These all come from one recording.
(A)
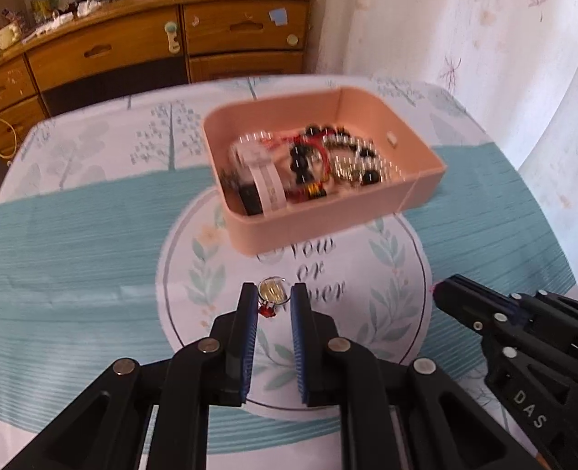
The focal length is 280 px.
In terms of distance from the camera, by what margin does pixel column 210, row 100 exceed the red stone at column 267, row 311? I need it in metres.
0.121 m.
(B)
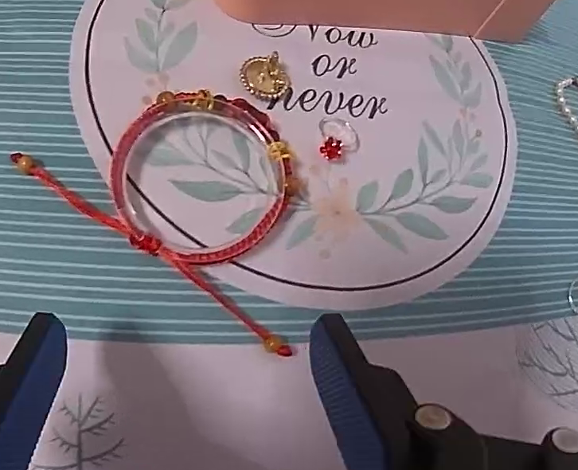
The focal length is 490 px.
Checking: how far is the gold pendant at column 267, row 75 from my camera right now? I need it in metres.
0.179 m.
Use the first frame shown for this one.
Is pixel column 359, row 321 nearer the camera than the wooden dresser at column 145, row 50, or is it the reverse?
Pixel column 359, row 321.
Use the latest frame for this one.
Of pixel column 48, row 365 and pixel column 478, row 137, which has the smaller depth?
Pixel column 48, row 365.
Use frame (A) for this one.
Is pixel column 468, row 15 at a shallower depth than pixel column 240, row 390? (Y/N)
N.
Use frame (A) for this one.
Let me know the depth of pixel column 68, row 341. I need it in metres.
0.140 m.
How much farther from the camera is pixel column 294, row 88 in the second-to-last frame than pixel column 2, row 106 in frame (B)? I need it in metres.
0.178 m.
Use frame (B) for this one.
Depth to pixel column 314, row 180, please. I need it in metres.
0.173 m.
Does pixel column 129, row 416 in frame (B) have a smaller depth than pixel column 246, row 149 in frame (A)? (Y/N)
Y.
